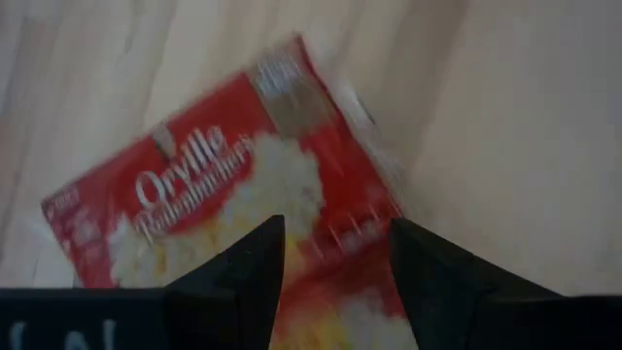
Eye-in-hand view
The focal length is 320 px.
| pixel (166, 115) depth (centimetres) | 16 |
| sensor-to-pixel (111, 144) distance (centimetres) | 17 |
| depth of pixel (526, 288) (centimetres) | 6 |
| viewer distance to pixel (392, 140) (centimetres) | 14 |
